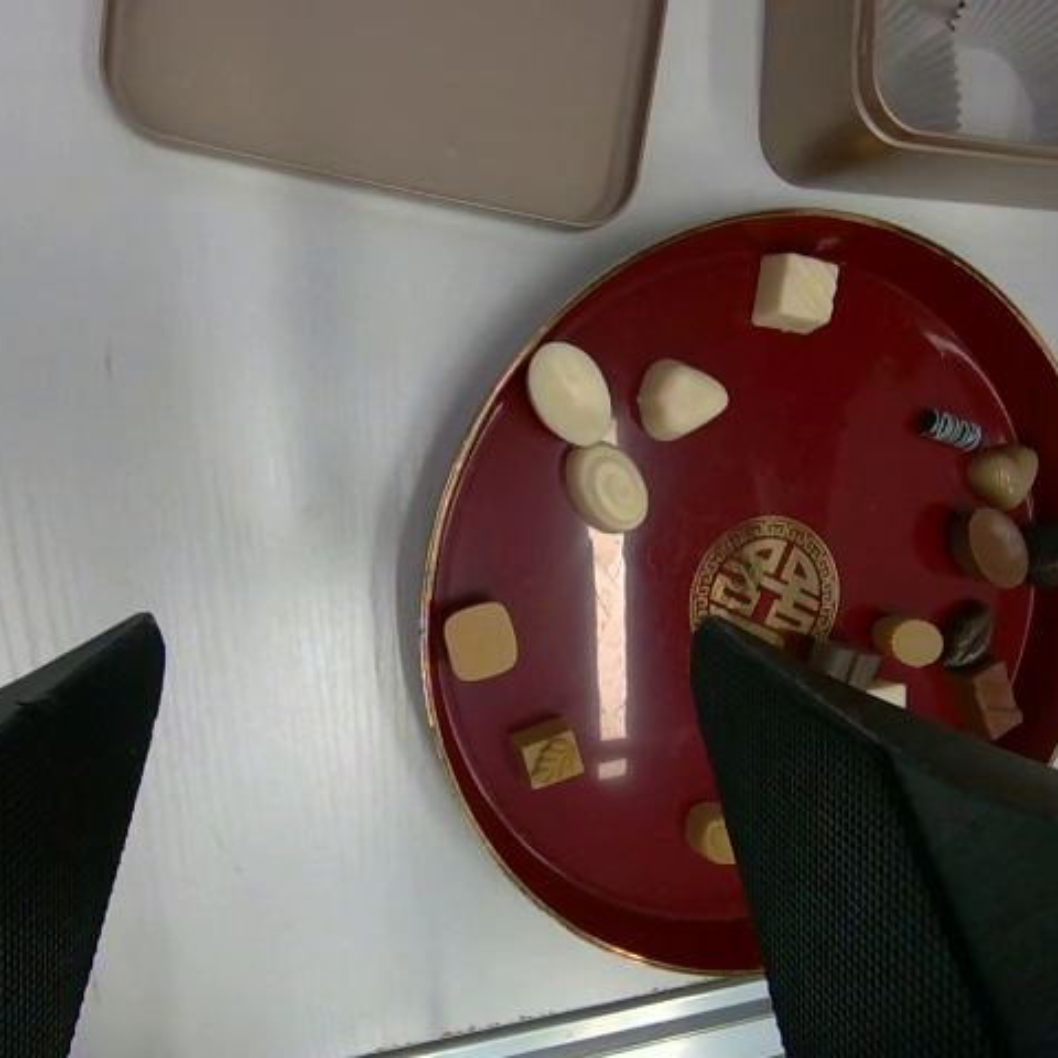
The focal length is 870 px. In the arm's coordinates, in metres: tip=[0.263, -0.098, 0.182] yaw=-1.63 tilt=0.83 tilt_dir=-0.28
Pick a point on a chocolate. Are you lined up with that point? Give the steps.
Chocolate: pixel (984, 538)
Spot straight below the gripper: (322, 550)
Gap right in the image ≈ 0.272 m
Gap up in the image ≈ 0.000 m
Image right, in the arm's axes = (cos(yaw), sin(yaw)) = (cos(-1.63), sin(-1.63)) = (-0.059, -0.998)
Image up, in the arm's axes = (-sin(yaw), cos(yaw)) = (0.998, -0.059)
Move = gap right × image right + gap up × image up = 0.272 × (-0.059, -0.998) + 0.000 × (0.998, -0.059) = (-0.016, -0.271) m
Target = tip + move = (0.263, -0.098) + (-0.016, -0.271) = (0.247, -0.369) m
Distance to move = √((-0.016)² + (-0.271)²) = 0.271 m
Lined up (within 0.02 m)? 0.271 ≥ 0.02, so no
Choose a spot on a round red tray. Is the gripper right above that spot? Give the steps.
Round red tray: pixel (818, 468)
Spot straight below the gripper: (322, 550)
Gap right in the image ≈ 0.203 m
Gap up in the image ≈ 0.030 m
Image right, in the arm's axes = (cos(yaw), sin(yaw)) = (cos(-1.63), sin(-1.63)) = (-0.059, -0.998)
Image up, in the arm's axes = (-sin(yaw), cos(yaw)) = (0.998, -0.059)
Move = gap right × image right + gap up × image up = 0.203 × (-0.059, -0.998) + 0.030 × (0.998, -0.059) = (0.018, -0.204) m
Target = tip + move = (0.263, -0.098) + (0.018, -0.204) = (0.281, -0.302) m
Distance to move = √(0.018² + (-0.204)²) = 0.205 m
Lined up (within 0.02 m)? 0.205 ≥ 0.02, so no
